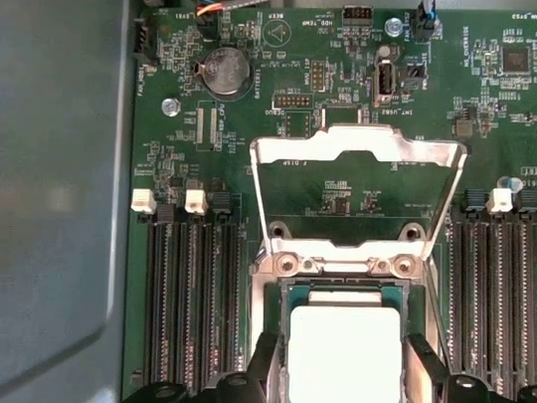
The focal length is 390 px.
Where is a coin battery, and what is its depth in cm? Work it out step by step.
Position in the image: (226, 71)
Edge pixels: (212, 51), (243, 95)
Size in pixels = sqrt((243 - 212)^2 + (95 - 51)^2) = 54 px
Physical size ≈ 2.2 cm
Depth = focal length * physical size / size in pixels = 390 * 2.2 / 54 = 15.9 cm
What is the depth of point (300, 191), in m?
0.165
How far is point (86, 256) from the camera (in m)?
0.140
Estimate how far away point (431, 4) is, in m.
0.141
